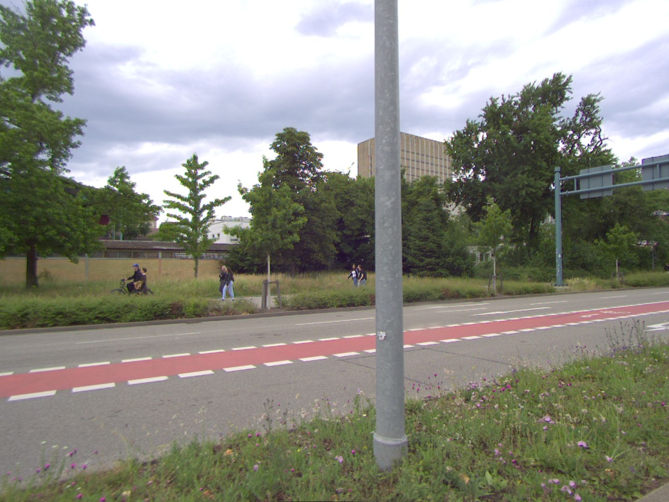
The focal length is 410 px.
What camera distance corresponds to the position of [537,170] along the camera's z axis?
118 ft

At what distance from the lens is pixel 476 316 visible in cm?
1337

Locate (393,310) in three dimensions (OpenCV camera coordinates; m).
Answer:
(0.42, 0.40, 2.92)

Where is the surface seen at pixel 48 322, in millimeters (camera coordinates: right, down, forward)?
(-8566, 2061, 12106)

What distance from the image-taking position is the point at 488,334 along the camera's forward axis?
9491mm

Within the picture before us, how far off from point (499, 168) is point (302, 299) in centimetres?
3070

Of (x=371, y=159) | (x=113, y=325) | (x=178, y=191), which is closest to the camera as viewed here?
(x=371, y=159)

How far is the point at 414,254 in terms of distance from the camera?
35844 mm

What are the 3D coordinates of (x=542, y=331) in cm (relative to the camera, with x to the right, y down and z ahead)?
(494, 183, 992)

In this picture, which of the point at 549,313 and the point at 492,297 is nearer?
the point at 549,313

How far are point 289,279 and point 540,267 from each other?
23875mm

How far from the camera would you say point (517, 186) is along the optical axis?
36.2 m

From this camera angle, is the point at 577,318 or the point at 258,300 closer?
the point at 577,318

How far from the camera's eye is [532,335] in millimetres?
9345

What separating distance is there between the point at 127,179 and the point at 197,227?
4.70 meters

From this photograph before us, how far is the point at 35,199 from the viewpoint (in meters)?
19.3

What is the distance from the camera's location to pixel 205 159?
83.6ft

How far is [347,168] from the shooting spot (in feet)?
139

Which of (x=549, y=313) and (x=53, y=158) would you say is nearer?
(x=549, y=313)

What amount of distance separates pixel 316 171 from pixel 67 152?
16.1 m

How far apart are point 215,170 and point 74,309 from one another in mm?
13456

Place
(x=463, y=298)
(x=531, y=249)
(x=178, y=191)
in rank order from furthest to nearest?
1. (x=531, y=249)
2. (x=178, y=191)
3. (x=463, y=298)

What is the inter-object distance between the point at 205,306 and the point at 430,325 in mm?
8436
